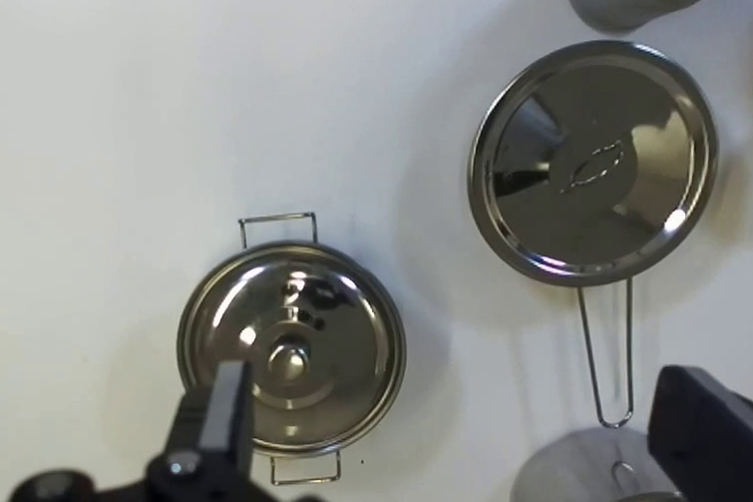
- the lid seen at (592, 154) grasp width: 95 mm
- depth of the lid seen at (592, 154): 295 mm
